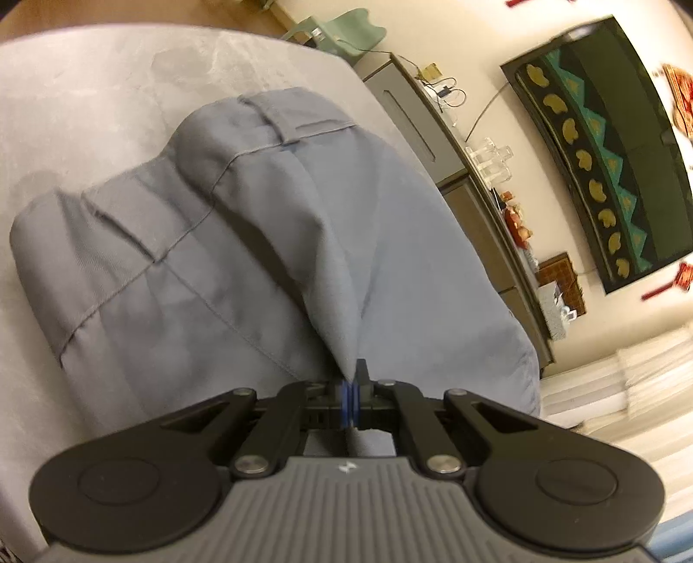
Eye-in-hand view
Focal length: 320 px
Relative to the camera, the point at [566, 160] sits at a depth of 124.0 centimetres.
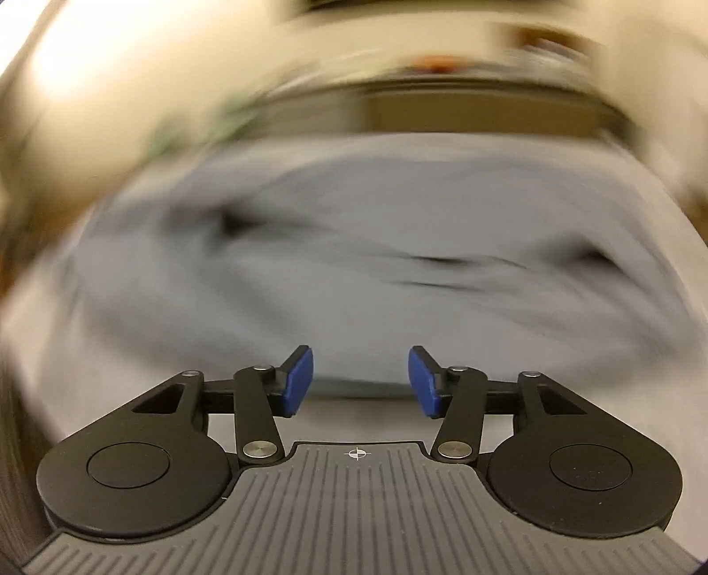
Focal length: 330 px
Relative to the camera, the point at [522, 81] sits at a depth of 111.2 centimetres.
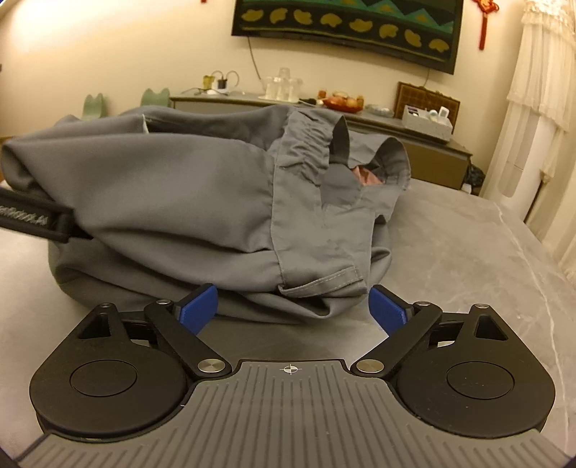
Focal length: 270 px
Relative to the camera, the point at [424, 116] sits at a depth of 126.5 centimetres.
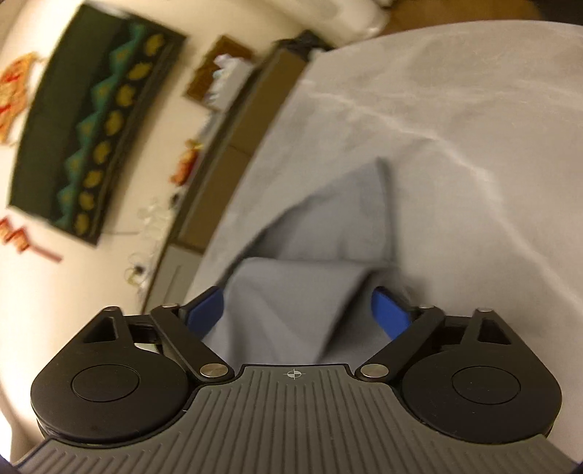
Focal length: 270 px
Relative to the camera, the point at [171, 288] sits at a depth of 145.9 centimetres.
